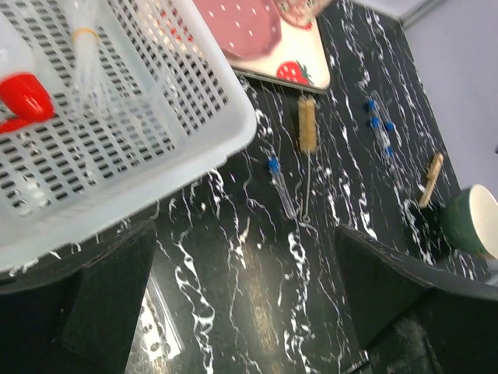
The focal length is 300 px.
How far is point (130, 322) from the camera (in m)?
0.116
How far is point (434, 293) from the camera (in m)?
0.071
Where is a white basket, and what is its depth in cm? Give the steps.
Pixel: (75, 177)
Edge pixels: (8, 135), (253, 135)
Apparent span = 253 - 8 = 245 px
Actual span ~ 22.8 cm
Distance = focal length * actual span / apparent span = 300 * 22.8 / 245 = 27.9 cm
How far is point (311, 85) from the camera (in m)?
0.536
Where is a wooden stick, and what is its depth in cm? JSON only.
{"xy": [434, 169], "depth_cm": 67.9}
